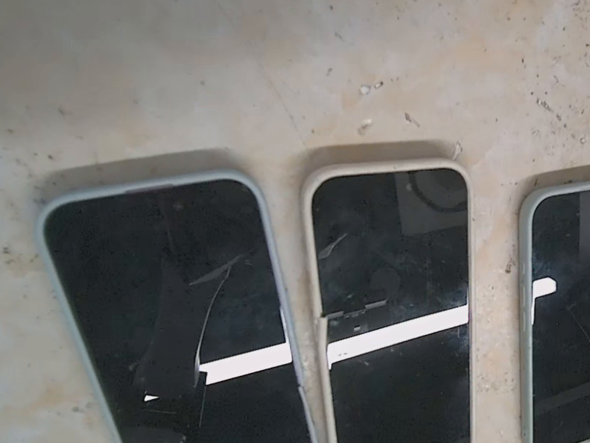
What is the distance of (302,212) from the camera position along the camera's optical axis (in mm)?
212

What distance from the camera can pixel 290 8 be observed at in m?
0.199

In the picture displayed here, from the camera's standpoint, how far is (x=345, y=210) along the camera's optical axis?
0.683 feet

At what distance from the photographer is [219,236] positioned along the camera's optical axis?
206mm

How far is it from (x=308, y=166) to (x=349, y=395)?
98 millimetres

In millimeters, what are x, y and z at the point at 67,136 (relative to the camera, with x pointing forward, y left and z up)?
(202, 71, 25)

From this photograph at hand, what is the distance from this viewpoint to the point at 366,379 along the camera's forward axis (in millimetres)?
227

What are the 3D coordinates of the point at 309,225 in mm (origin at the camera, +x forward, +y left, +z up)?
(209, -8, -2)

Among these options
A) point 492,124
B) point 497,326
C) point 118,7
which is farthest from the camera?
point 497,326

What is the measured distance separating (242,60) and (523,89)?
0.120 m

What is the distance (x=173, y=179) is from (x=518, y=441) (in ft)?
0.722

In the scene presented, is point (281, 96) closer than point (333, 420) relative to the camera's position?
Yes

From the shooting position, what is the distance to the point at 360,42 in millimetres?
204

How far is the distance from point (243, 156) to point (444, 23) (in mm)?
96

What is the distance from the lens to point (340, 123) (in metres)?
0.210

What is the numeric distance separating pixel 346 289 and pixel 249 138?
0.068m

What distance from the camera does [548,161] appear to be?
0.223 metres

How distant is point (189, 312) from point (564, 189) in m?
0.172

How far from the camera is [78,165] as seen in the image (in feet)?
0.670

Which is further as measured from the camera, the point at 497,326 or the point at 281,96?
the point at 497,326

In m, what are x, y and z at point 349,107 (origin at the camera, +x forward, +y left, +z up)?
(0.209, -0.024, 0.042)

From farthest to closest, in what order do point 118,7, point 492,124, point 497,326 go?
point 497,326 → point 492,124 → point 118,7
